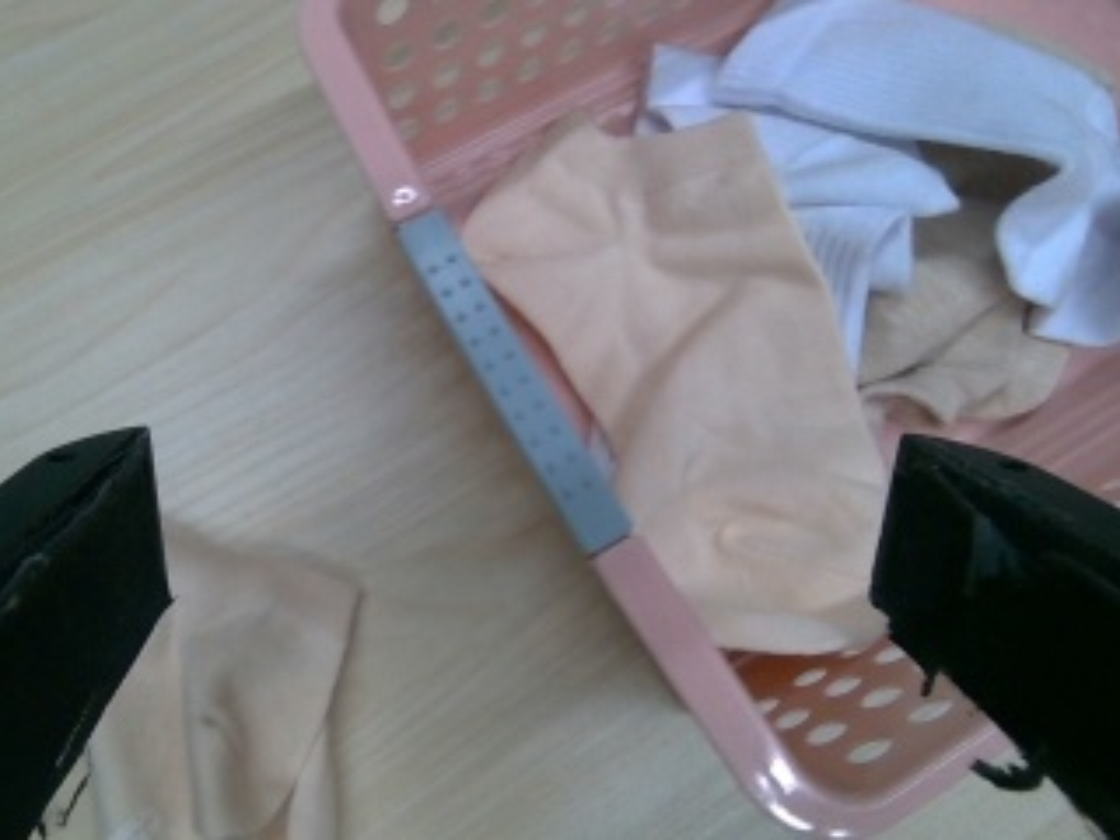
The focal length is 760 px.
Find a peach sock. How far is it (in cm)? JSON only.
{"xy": [687, 369], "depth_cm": 21.8}
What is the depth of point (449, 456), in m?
0.237
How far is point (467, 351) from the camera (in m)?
0.154
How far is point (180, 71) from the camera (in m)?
0.270
